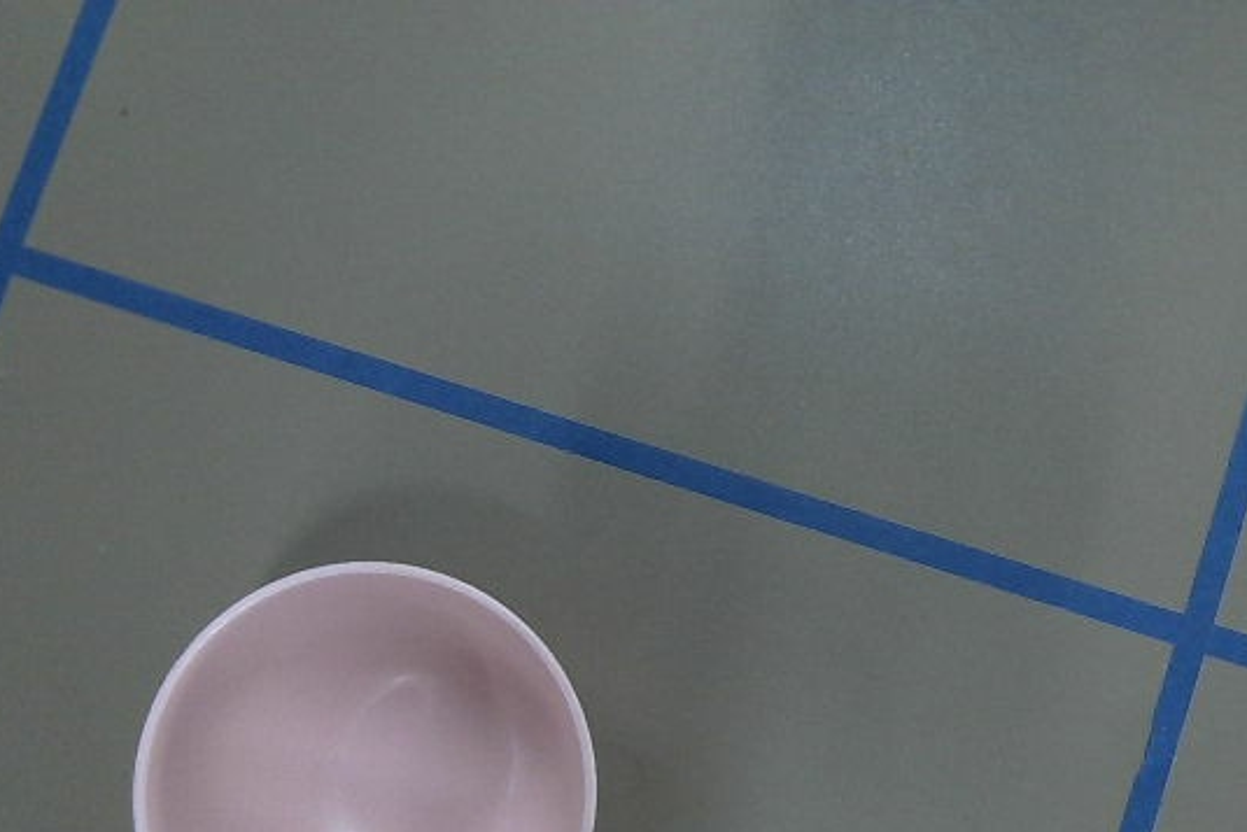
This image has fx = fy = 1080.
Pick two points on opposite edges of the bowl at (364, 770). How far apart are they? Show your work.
Actual size ≈ 12.0 cm
Opposite edges: (134, 794), (595, 794)
Size in the image = 595 - 134 = 461 px
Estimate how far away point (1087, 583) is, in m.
0.346
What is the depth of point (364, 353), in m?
0.348
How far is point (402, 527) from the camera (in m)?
0.346
